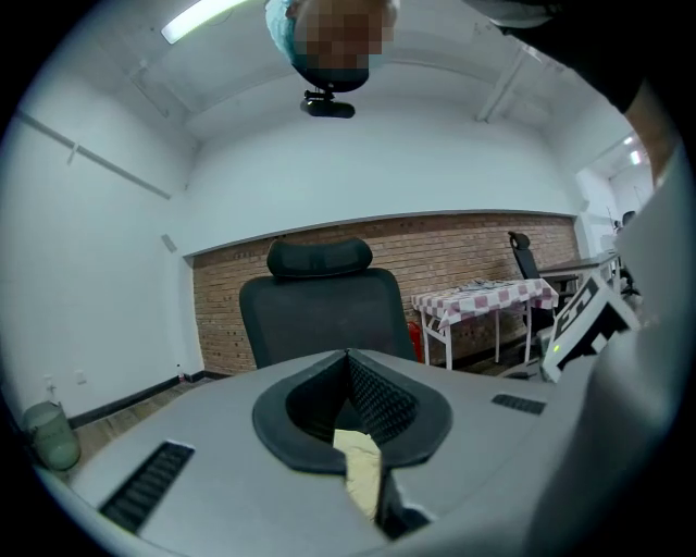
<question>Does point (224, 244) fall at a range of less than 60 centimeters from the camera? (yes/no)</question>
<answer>no</answer>
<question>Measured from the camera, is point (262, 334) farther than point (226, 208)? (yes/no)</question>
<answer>no</answer>
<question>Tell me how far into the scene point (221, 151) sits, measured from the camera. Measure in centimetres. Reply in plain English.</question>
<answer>The camera sees point (221, 151) at a depth of 133 centimeters.</answer>
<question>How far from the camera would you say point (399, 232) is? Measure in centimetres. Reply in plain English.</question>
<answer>In camera coordinates, point (399, 232) has a depth of 132 centimeters.</answer>
